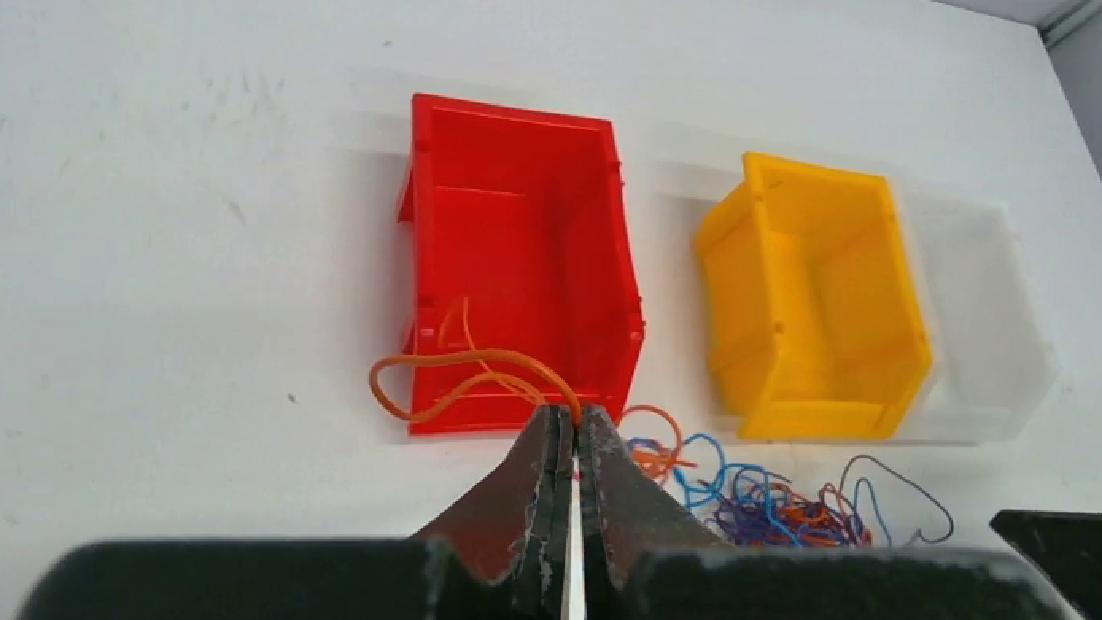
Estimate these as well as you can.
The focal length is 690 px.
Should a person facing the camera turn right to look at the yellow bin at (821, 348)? no
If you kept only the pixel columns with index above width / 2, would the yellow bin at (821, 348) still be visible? yes
